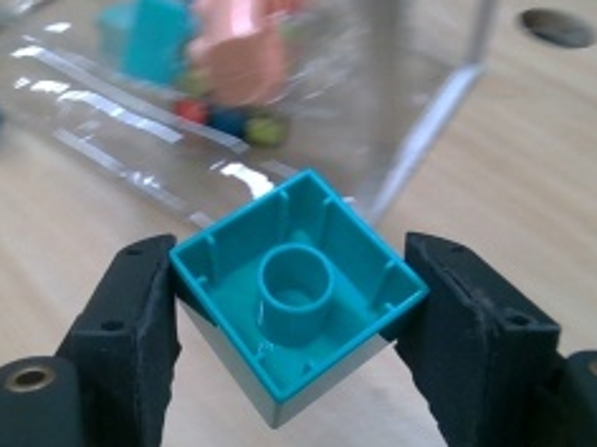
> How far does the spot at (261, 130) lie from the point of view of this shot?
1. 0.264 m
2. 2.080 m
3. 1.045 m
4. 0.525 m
1
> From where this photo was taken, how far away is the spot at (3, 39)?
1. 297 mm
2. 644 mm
1
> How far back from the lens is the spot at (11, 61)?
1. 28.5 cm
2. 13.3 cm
1
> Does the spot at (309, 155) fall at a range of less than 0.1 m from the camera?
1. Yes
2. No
2
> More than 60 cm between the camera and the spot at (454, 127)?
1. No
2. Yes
1
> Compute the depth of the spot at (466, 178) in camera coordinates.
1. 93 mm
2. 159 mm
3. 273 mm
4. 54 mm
3
